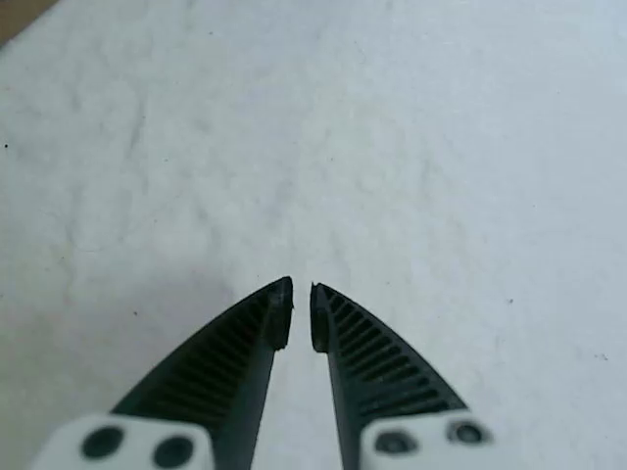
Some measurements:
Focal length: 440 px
The distance from the camera to the spot at pixel (566, 147) comes out to 283 millimetres.
The estimated distance from the spot at pixel (131, 103) to the spot at pixel (324, 191) is 99 millimetres.
Of the two, the spot at pixel (401, 131) and the spot at pixel (131, 103), the farther is the spot at pixel (401, 131).
The depth of the spot at pixel (324, 191) is 217 millimetres.
